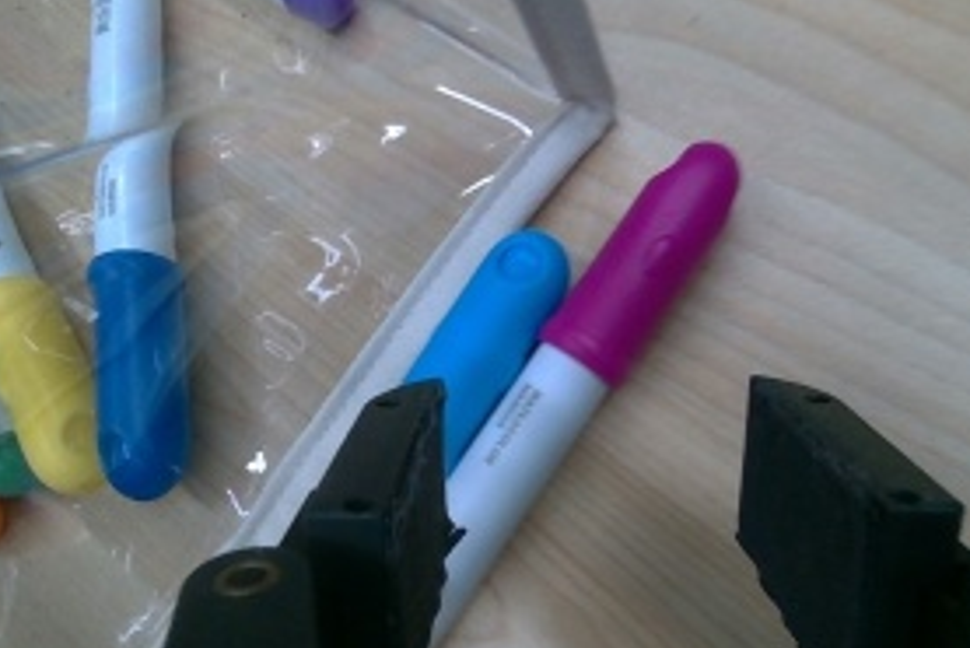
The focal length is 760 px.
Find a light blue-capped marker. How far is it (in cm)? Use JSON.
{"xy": [492, 320], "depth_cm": 13.4}
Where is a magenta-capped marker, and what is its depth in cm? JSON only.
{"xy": [632, 285], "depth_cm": 13.2}
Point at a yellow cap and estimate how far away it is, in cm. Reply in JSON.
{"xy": [36, 373], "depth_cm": 14.8}
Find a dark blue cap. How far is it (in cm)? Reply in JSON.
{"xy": [138, 383], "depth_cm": 14.2}
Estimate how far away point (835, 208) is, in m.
0.143
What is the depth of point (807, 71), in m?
0.150
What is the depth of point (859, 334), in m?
0.137
